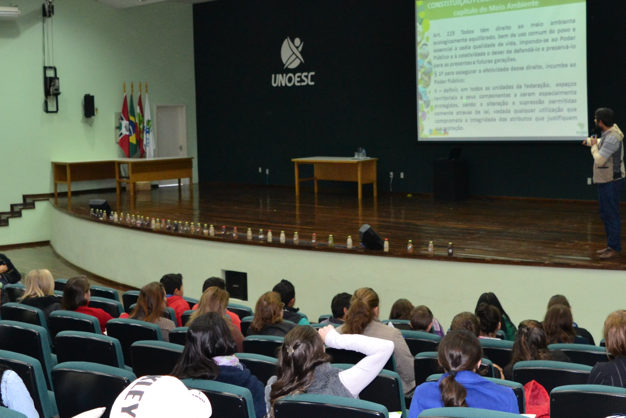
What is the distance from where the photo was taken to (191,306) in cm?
689

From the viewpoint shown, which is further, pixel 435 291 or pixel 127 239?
pixel 127 239

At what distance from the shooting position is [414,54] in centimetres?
1418

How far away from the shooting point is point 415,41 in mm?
14044

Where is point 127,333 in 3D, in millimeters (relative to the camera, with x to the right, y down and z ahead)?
(-1086, 728, 4903)

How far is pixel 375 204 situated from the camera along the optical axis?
43.1 ft

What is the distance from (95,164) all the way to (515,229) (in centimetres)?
908

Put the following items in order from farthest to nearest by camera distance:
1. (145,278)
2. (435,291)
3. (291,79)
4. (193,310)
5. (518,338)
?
(291,79)
(145,278)
(435,291)
(193,310)
(518,338)

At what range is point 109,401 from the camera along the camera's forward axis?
3.34m

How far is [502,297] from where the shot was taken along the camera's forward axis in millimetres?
7677

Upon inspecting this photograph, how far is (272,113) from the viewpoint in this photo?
55.6ft

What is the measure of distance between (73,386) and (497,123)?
10116 millimetres

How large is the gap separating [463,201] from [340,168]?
2.38 meters

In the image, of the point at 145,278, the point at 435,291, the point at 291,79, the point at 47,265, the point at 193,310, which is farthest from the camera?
the point at 291,79

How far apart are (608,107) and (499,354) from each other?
865 cm

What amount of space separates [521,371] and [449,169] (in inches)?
384

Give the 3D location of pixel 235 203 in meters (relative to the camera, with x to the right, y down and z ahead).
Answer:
(-1.29, -0.09, 13.86)

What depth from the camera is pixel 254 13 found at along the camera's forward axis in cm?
1704

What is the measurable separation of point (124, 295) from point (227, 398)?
427 centimetres

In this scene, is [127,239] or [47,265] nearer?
[127,239]

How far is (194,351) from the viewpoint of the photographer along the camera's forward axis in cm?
333

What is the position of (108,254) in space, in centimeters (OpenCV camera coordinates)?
(-289, 64, 1183)

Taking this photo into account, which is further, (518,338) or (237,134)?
(237,134)
